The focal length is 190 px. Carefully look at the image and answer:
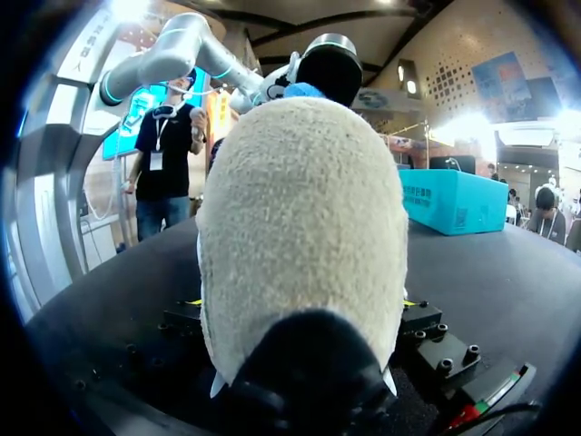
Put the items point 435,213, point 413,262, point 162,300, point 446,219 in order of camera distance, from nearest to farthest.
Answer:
point 162,300 < point 413,262 < point 446,219 < point 435,213

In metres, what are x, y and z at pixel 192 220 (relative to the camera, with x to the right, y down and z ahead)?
(-0.308, -0.009, 0.470)

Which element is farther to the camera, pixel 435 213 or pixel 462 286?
pixel 435 213

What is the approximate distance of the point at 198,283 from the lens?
17.8 centimetres

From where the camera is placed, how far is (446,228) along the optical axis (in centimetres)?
33.3

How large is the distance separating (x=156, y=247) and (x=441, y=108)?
665.8 centimetres

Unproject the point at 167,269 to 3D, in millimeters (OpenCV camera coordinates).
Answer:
(-179, 60, 200)

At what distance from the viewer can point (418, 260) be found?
0.768ft

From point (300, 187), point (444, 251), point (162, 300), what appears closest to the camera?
point (300, 187)

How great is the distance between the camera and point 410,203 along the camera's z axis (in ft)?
1.570

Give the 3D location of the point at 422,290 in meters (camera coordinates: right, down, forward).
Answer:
(0.125, 0.070, 0.164)

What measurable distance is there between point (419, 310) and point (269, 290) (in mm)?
69

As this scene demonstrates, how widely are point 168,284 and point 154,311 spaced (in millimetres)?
50

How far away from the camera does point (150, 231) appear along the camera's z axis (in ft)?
3.056

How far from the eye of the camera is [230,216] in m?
0.046

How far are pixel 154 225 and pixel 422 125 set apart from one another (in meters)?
6.644

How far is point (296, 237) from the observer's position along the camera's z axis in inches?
1.69

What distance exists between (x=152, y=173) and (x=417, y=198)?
1.276 m

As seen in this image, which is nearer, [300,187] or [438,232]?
[300,187]

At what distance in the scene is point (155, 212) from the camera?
0.924 m

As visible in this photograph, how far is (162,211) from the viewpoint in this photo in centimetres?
95.1

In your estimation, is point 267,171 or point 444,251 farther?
point 444,251

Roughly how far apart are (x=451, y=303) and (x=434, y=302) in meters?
0.020
